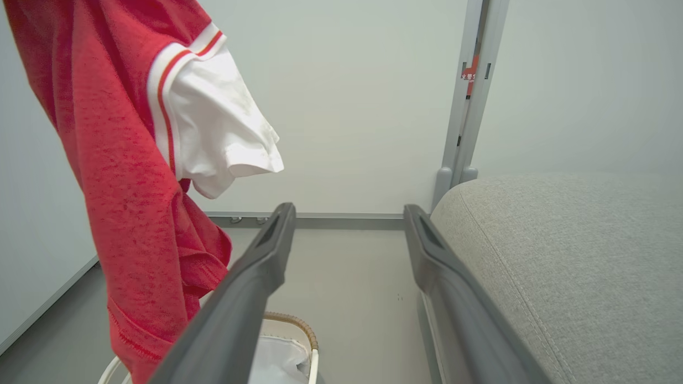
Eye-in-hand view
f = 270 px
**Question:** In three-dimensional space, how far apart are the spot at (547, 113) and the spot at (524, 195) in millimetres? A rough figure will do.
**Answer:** roughly 431mm

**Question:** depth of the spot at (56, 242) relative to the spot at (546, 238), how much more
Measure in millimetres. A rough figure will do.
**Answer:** 311mm farther.

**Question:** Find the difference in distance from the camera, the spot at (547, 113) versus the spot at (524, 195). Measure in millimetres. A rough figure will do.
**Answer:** Just about 286mm.

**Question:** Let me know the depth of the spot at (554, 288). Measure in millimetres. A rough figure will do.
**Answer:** The spot at (554, 288) sits about 268mm away.

